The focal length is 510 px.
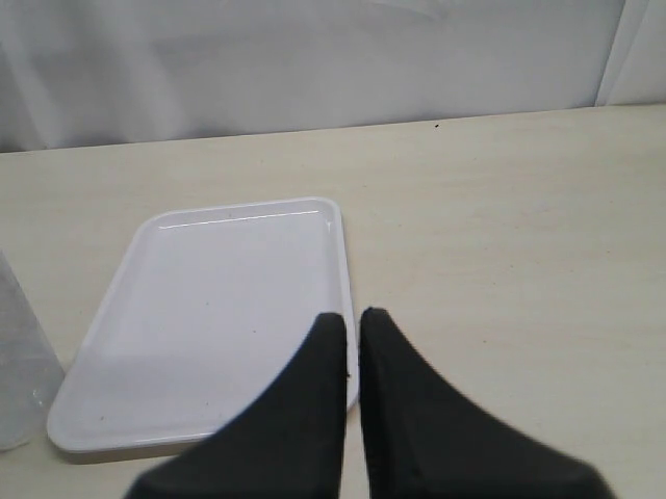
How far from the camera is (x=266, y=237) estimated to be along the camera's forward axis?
0.485 meters

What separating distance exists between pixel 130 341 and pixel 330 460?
368 millimetres

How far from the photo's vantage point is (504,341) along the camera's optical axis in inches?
13.94

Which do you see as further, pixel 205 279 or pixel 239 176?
pixel 239 176

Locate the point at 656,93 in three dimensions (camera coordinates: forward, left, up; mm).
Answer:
(625, -391, 165)

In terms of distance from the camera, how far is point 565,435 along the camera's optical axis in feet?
0.966

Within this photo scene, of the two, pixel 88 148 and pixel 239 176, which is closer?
pixel 239 176

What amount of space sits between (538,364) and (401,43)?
1.370ft

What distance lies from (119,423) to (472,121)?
0.521 metres

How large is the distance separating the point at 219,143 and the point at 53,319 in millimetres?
325

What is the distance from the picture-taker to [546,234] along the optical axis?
1.469ft

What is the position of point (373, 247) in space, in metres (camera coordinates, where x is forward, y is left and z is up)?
(0.456, -0.037, -0.016)

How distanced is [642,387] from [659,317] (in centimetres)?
6.8

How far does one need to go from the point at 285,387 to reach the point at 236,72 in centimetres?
61.3

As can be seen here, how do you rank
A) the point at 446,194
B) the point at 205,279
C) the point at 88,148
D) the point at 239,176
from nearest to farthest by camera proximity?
the point at 205,279 → the point at 446,194 → the point at 239,176 → the point at 88,148

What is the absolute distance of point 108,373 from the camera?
1.198ft

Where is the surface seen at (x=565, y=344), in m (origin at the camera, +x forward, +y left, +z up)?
(0.347, -0.157, -0.077)

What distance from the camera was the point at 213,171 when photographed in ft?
2.006

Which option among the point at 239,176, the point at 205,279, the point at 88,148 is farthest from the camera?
the point at 88,148

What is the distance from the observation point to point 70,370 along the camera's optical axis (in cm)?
36.2

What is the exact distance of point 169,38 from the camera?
24.45 inches

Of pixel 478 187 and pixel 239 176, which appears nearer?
pixel 478 187

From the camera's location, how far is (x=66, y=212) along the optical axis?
565 millimetres
